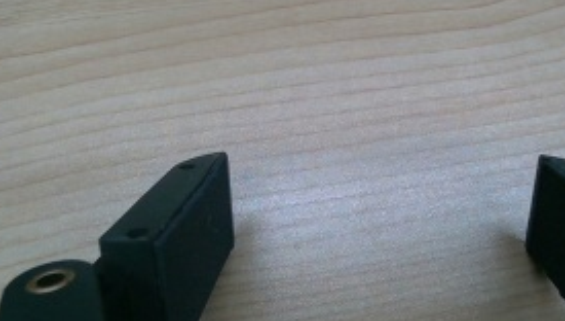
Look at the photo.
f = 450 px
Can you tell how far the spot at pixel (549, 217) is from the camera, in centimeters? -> 8.0 cm.
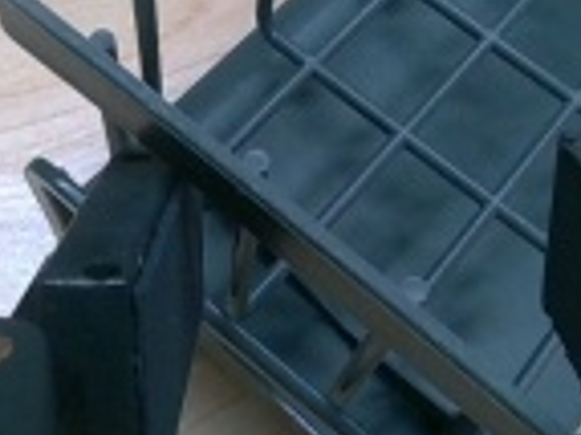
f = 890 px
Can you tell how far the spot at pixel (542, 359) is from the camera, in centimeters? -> 17.3 cm.
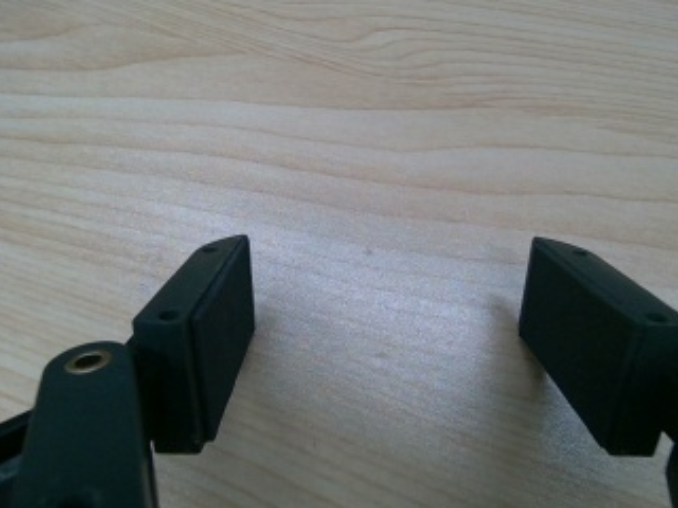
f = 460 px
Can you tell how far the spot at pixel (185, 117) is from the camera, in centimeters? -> 13.8 cm.
